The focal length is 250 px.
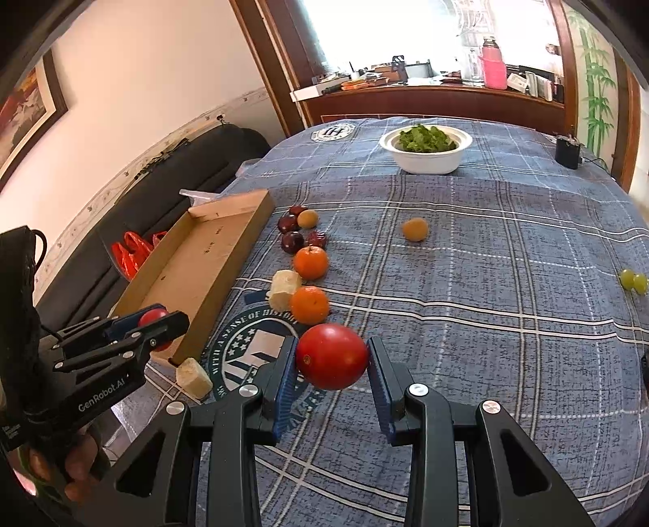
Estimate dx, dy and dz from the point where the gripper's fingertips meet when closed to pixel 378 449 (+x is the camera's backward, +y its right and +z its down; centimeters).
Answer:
(-0.8, 3.1, 7.7)

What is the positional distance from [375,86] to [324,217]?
2.664 feet

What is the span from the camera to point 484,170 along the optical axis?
1.051 feet

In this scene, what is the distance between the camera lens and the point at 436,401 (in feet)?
0.228

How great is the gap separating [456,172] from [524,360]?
0.990 ft

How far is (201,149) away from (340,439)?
4.559 feet

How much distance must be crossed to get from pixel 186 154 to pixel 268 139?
592 millimetres

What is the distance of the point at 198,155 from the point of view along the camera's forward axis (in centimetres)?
105.5

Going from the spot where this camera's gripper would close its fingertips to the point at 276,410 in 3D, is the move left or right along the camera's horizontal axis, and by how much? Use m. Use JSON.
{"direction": "left", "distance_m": 0.019}

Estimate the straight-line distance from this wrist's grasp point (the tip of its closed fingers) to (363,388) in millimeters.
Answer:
66

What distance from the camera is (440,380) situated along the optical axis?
0.156 meters

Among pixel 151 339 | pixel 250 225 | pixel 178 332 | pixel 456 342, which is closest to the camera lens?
pixel 151 339

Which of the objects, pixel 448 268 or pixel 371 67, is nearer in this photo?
pixel 448 268

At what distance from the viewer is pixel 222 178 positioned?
1.139m

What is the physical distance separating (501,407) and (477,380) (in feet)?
0.338

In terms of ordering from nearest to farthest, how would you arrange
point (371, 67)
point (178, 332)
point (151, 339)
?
point (151, 339) < point (178, 332) < point (371, 67)

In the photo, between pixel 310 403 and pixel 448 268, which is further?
pixel 448 268

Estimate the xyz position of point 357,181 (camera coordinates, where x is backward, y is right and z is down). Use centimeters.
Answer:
(-35.9, 4.0, -14.9)

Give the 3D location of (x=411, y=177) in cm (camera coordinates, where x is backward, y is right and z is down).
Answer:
(-32.8, 11.7, -14.8)

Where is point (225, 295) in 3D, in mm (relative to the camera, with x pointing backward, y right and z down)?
(-275, -123, 19)

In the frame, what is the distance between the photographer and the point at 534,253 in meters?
0.198

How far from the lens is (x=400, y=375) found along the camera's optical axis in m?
0.088

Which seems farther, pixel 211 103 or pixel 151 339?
pixel 211 103

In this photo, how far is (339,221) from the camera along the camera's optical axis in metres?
0.321

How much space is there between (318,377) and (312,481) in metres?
0.103

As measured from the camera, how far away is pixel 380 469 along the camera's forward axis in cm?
12.6

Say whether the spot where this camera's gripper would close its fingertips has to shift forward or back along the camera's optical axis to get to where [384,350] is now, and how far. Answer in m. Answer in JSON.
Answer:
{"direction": "back", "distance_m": 0.026}
